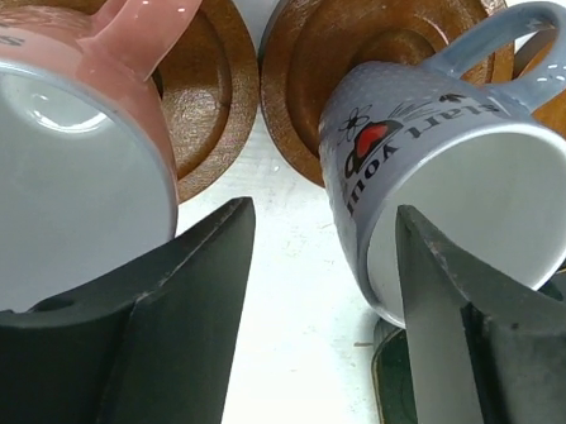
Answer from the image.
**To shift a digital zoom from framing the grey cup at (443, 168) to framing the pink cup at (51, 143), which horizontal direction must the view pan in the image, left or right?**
left

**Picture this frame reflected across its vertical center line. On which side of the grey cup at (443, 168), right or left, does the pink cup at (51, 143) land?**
right

